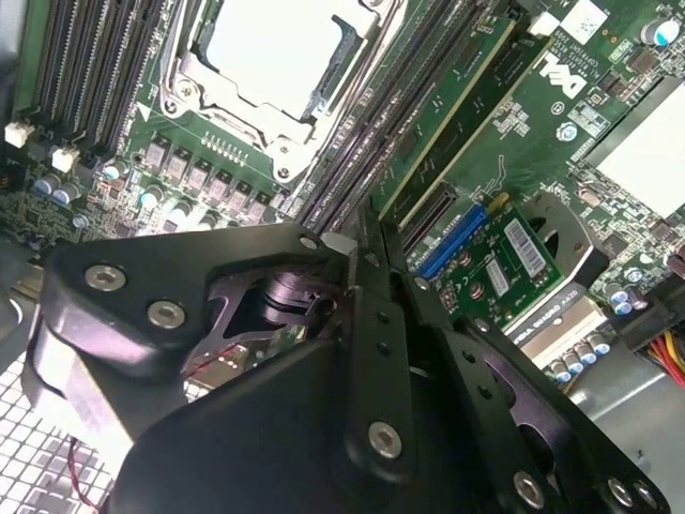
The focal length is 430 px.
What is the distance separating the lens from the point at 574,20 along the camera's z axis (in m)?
0.16

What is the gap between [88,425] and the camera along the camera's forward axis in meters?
0.07

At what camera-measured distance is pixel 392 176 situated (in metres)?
0.18

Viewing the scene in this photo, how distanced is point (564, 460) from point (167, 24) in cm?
19.5

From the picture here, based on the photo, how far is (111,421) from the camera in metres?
0.07

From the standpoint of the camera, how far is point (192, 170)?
19.3 cm

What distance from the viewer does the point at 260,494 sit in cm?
5.6

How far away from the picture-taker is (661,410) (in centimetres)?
20.6

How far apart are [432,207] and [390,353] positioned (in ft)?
0.40

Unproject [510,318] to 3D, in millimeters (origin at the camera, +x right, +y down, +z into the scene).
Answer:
(59, 22, 147)

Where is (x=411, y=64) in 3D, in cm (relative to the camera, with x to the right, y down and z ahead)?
(2.8, -7.5, 16.8)

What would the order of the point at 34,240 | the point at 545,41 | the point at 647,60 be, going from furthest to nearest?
the point at 34,240, the point at 647,60, the point at 545,41

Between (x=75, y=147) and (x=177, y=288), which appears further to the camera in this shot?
(x=75, y=147)

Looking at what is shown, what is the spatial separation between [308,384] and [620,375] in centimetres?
22.6

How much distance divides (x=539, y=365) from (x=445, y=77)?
0.530ft

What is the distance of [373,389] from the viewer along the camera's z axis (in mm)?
74

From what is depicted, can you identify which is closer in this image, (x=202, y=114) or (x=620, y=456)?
(x=620, y=456)

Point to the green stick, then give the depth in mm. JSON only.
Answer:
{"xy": [448, 120], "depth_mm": 172}
